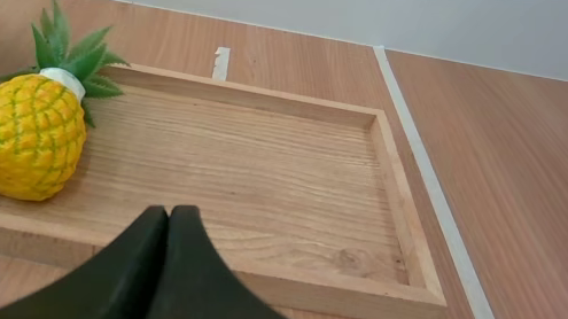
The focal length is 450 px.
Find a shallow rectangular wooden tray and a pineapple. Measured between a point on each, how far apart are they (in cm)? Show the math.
Shallow rectangular wooden tray: at (294, 179), depth ≈ 29.1 cm
Pineapple: at (24, 139), depth ≈ 21.1 cm
Gap across the image ≈ 14.5 cm
Depth gap = 29.1 - 21.1 = 8.0 cm
Straight-line distance = sqrt(gap across the image^2 + depth gap^2) = sqrt(14.5^2 + 8.0^2) = 16.6 cm
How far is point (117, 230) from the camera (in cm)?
23.8
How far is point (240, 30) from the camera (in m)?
0.464
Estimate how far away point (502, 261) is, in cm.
27.6
